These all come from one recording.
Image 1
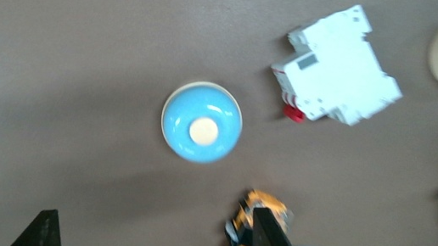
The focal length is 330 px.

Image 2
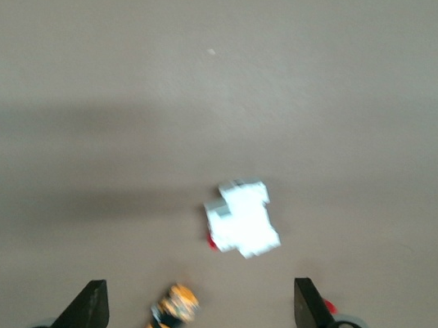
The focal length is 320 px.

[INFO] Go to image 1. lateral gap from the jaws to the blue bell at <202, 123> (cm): right 2.9
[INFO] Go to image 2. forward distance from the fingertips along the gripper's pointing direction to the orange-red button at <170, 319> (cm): 17.9
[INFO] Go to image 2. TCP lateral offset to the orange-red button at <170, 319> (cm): left 4.6
